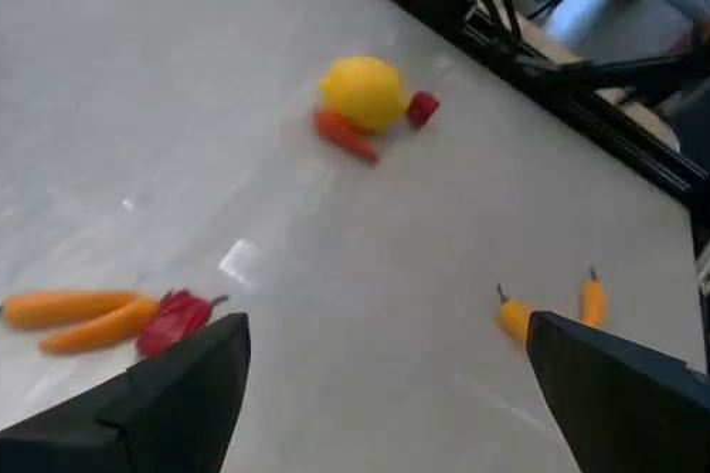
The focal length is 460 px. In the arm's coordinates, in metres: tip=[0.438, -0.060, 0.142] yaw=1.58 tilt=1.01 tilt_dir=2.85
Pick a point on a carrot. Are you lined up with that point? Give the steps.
Carrot: at (333, 128)
Spot straight below the gripper: (242, 451)
Gap right in the image ≈ 0.035 m
Gap up in the image ≈ 0.222 m
Image right, in the arm's axes = (cos(yaw), sin(yaw)) = (cos(1.58), sin(1.58)) = (-0.009, 1.000)
Image up, in the arm's axes = (-sin(yaw), cos(yaw)) = (-1.000, -0.009)
Move = gap right × image right + gap up × image up = 0.035 × (-0.009, 1.000) + 0.222 × (-1.000, -0.009) = (-0.222, 0.033) m
Target = tip + move = (0.438, -0.060) + (-0.222, 0.033) = (0.216, -0.027) m
Distance to move = √((-0.222)² + 0.033²) = 0.224 m
Lined up (within 0.02 m)? 0.224 ≥ 0.02, so no
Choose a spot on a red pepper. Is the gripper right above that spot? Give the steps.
Red pepper: at (186, 310)
Spot straight below the gripper: (242, 451)
Gap right in the image ≈ -0.038 m
Gap up in the image ≈ 0.055 m
Image right, in the arm's axes = (cos(yaw), sin(yaw)) = (cos(1.58), sin(1.58)) = (-0.009, 1.000)
Image up, in the arm's axes = (-sin(yaw), cos(yaw)) = (-1.000, -0.009)
Move = gap right × image right + gap up × image up = -0.038 × (-0.009, 1.000) + 0.055 × (-1.000, -0.009) = (-0.055, -0.038) m
Target = tip + move = (0.438, -0.060) + (-0.055, -0.038) = (0.383, -0.098) m
Distance to move = √((-0.055)² + (-0.038)²) = 0.067 m
Lined up (within 0.02 m)? 0.067 ≥ 0.02, so no
